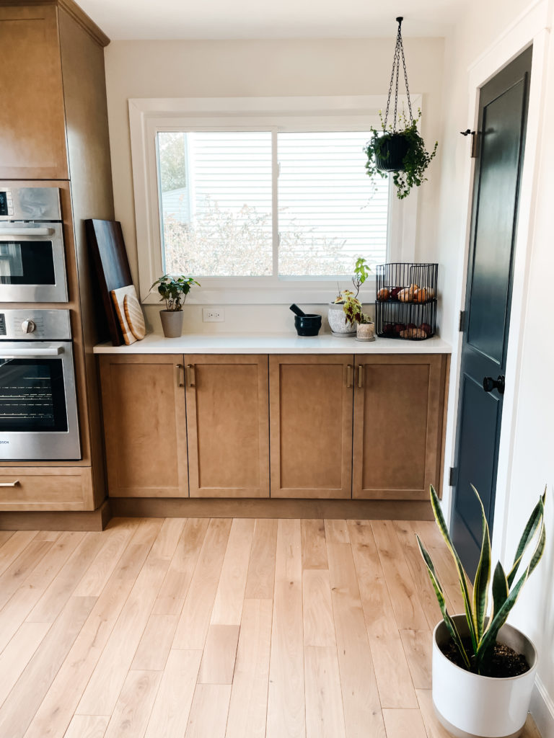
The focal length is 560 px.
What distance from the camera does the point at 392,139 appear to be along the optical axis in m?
2.65

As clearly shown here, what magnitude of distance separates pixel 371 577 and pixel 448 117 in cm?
224

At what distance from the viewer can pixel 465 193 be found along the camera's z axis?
8.04 feet

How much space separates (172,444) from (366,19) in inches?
89.8

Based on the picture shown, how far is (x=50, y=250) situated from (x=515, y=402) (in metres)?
2.06

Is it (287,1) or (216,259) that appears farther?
(216,259)

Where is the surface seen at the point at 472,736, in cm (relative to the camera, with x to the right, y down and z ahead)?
(56, 106, 159)

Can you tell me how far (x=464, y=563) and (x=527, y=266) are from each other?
1.40 metres

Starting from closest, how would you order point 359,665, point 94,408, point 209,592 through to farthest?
point 359,665 < point 209,592 < point 94,408

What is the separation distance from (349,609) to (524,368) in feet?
3.84

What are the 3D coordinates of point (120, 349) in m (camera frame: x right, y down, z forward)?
(-0.78, -0.10, 2.76)

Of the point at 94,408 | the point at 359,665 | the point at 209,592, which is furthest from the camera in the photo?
the point at 94,408

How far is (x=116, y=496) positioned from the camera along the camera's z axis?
296 centimetres

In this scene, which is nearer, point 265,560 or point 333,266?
point 265,560

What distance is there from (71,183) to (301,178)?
1210 mm

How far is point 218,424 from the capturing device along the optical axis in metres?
2.86

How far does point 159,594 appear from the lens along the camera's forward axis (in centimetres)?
232

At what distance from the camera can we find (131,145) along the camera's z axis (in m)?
3.01

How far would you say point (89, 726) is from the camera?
5.50ft

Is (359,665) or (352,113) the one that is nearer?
(359,665)

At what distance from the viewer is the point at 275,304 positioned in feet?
10.4

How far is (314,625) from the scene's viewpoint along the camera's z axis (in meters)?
2.13

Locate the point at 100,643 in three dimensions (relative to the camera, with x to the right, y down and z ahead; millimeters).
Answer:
(-646, 1008, 2033)
